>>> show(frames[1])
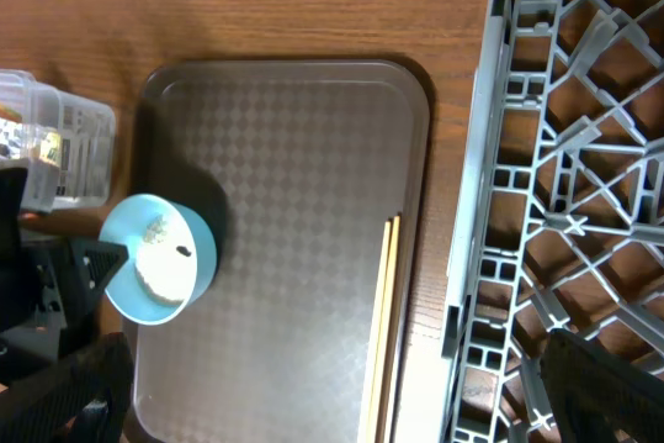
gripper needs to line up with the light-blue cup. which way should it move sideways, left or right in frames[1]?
Left
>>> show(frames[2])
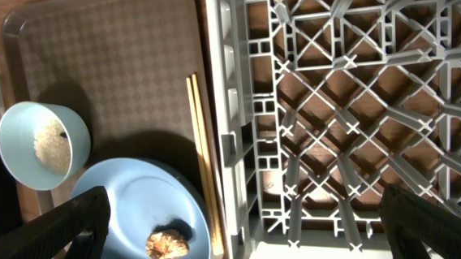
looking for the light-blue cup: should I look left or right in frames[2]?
Left
